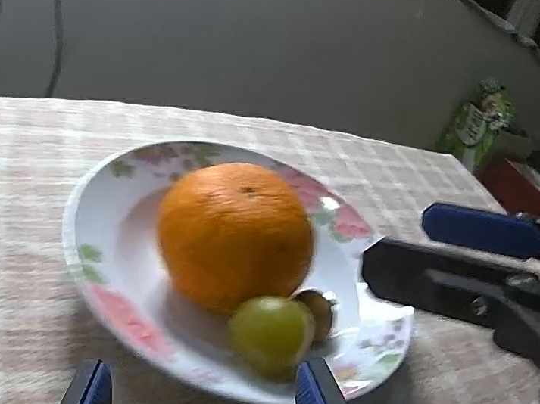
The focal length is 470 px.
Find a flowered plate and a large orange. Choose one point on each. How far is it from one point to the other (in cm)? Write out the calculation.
Flowered plate: at (109, 240), depth ≈ 21.8 cm
Large orange: at (235, 236), depth ≈ 18.7 cm
Difference in the image plane ≈ 5.8 cm
Depth difference = 21.8 - 18.7 = 3.1 cm
Straight-line distance = sqrt(difference in the image plane^2 + depth difference^2) = sqrt(5.8^2 + 3.1^2) = 6.6 cm
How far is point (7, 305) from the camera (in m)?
0.199
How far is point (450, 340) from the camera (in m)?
0.261
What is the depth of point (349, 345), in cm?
21.5
